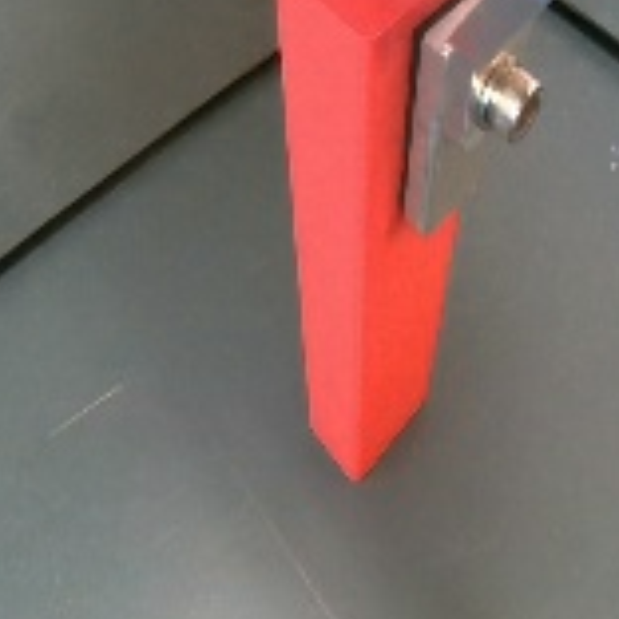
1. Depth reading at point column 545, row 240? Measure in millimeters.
267
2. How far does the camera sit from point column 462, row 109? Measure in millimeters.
113
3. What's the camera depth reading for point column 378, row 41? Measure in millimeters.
109
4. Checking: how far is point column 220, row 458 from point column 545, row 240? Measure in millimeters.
154
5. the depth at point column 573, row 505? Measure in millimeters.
218
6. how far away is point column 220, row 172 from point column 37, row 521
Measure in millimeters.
135
